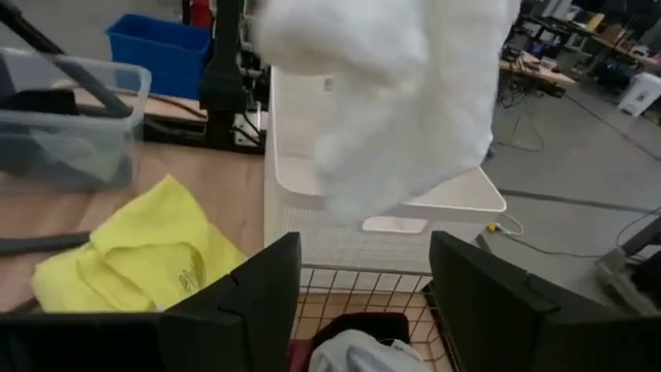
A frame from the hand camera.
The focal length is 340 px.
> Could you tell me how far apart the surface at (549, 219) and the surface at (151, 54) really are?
Somewhere around 2.95 m.
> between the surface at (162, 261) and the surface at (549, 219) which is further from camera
The surface at (549, 219) is farther.
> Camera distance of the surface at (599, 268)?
2.05 m.
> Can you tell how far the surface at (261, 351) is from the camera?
Roughly 0.07 m from the viewpoint.
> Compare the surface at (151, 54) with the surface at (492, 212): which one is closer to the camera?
Looks like the surface at (492, 212).
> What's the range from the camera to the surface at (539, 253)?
Approximately 2.11 m.
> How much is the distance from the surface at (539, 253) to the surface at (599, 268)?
I get 0.36 m.
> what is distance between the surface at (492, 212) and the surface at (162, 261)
Just about 0.41 m.
